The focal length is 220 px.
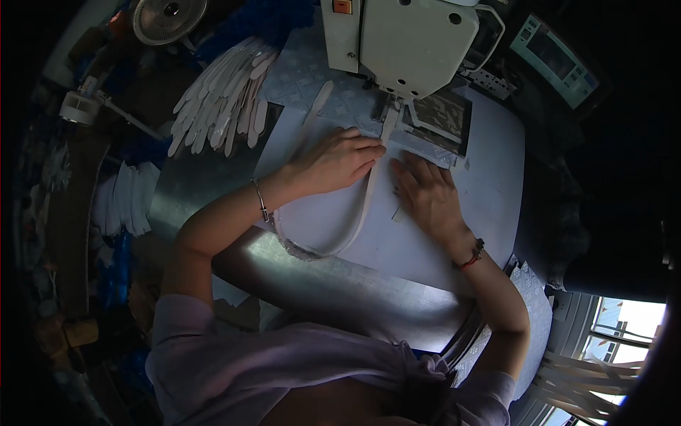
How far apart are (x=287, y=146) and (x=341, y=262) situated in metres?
0.213

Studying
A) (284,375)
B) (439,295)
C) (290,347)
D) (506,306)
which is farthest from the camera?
(439,295)

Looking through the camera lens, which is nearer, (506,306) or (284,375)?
(284,375)

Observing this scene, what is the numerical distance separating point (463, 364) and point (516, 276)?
202mm

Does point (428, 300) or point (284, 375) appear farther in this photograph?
point (428, 300)

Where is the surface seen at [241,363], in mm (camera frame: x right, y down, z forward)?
(-105, 152, 161)

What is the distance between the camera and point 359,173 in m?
0.328

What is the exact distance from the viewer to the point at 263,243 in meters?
0.347

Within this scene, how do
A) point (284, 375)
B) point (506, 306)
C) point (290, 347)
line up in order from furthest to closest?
point (506, 306) → point (290, 347) → point (284, 375)

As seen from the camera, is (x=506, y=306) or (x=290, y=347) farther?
(x=506, y=306)

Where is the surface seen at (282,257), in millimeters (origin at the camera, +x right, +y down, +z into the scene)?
(-104, 74, 343)

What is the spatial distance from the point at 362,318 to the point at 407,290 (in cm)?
9.0

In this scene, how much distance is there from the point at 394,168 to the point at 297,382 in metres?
0.331

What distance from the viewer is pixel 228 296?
1.037 meters

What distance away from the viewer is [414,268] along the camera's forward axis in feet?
1.120

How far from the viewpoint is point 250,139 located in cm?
35.8

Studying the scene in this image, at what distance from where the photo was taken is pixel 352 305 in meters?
0.343

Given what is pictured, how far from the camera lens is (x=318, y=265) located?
13.45 inches

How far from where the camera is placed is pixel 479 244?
275 mm

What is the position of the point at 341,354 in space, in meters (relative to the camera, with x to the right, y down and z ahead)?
(-0.006, 0.162, 0.211)

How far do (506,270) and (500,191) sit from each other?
156mm

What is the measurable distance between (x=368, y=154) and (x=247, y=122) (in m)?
0.243

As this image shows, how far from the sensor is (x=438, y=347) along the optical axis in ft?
1.086
